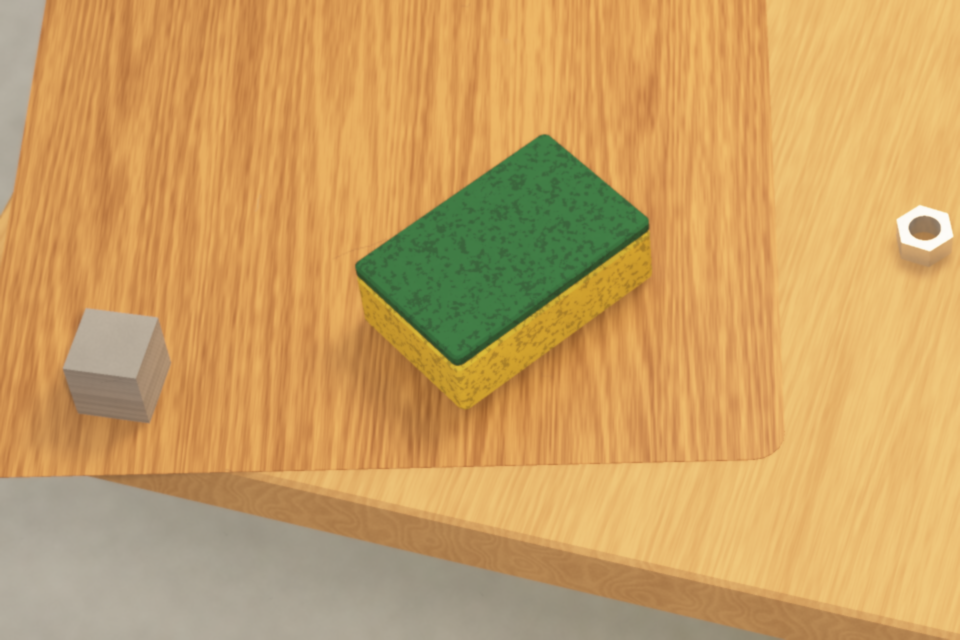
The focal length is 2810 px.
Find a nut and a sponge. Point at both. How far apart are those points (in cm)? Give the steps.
Nut: at (928, 225), depth: about 106.7 cm
Sponge: at (504, 270), depth: about 103.3 cm
Offset in the image plane: about 16.2 cm
Depth offset = 106.7 - 103.3 = 3.4 cm
Total distance = sqrt(offset in the image plane^2 + depth offset^2) = sqrt(16.2^2 + 3.4^2) = 16.6 cm
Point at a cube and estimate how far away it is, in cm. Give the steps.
Pixel: (117, 365)
Edge pixels: (109, 417), (124, 313)
Size in the image = sqrt((124 - 109)^2 + (417 - 313)^2) = 105 px
True size: about 3.9 cm
Distance from the camera = focal length * true size / size in the image = 2810 * 3.9 / 105 = 104.4 cm
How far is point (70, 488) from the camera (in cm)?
187.4
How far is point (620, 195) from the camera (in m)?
1.051
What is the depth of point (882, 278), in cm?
105.9
